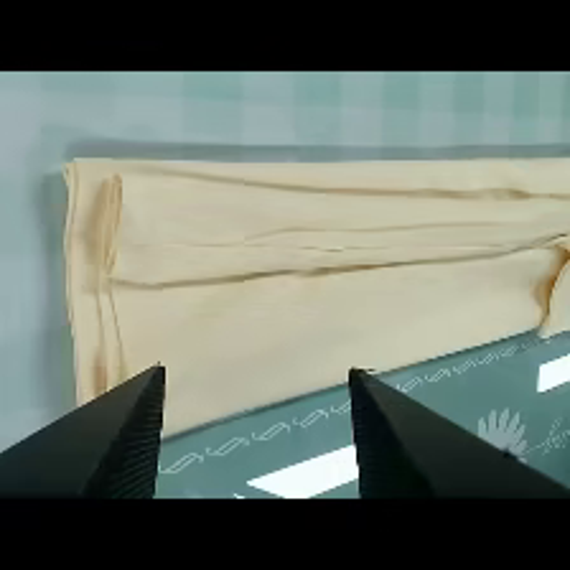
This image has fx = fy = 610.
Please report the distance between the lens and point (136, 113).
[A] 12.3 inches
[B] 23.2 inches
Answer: A
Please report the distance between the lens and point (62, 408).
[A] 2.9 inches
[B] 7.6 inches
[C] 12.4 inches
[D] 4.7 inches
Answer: C
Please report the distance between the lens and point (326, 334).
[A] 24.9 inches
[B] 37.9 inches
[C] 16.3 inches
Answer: C
